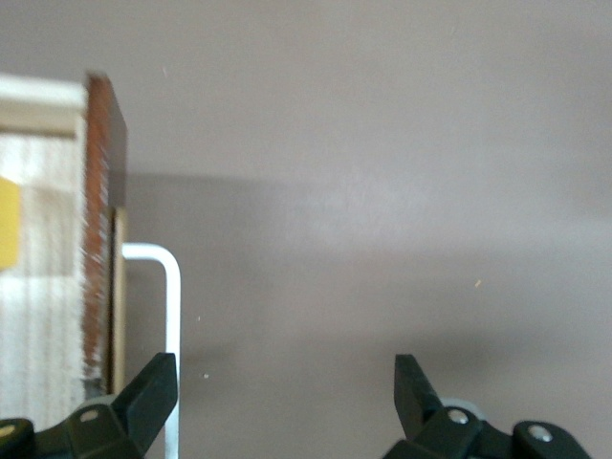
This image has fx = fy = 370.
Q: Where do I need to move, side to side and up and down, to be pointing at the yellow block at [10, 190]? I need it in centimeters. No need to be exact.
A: 16 centimetres to the left and 8 centimetres up
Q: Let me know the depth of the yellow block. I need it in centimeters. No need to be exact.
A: around 21 centimetres
